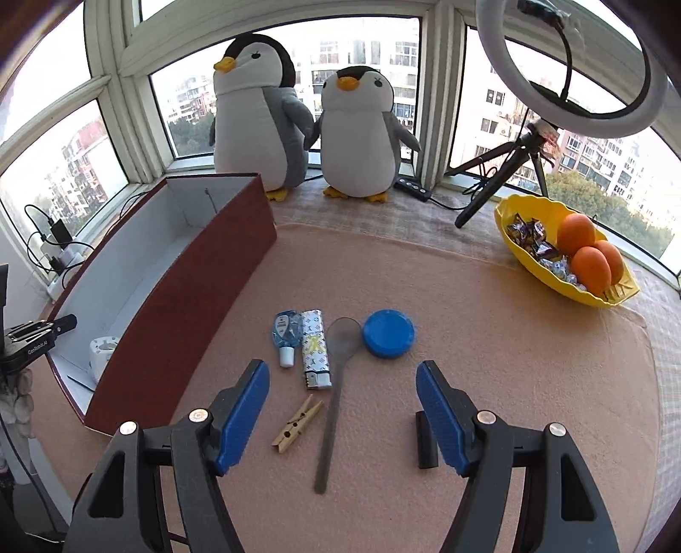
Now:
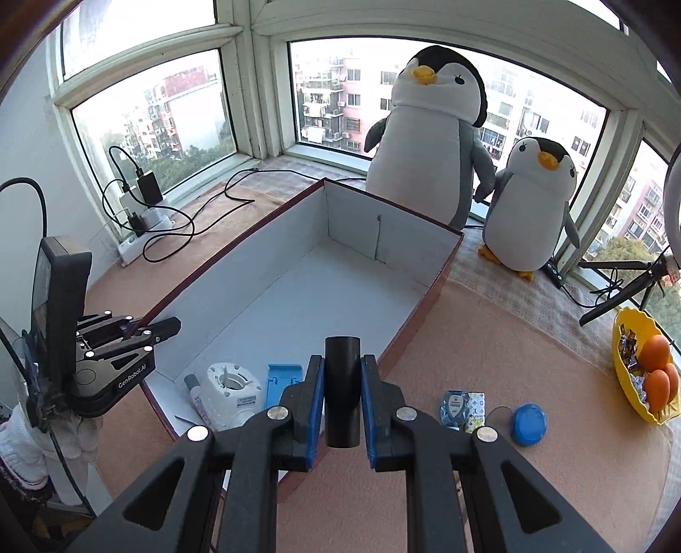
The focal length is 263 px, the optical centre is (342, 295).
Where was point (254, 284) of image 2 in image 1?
[129, 277]
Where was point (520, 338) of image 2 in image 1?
[370, 253]
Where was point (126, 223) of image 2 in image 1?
[49, 267]
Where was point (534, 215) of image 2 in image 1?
[355, 138]
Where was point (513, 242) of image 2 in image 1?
[347, 171]
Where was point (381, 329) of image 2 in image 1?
hidden
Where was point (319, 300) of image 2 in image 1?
hidden
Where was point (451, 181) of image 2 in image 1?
[273, 141]
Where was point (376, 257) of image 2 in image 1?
hidden
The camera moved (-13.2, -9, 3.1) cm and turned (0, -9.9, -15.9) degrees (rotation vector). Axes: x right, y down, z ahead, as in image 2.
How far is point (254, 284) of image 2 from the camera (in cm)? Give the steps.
Same point in image 1: (129, 277)
Lens distortion: too large to triangulate
Estimated depth ~ 30.8 cm
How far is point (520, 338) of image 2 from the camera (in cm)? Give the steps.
Same point in image 1: (370, 253)
Lens distortion: too large to triangulate
Estimated depth ~ 28.5 cm
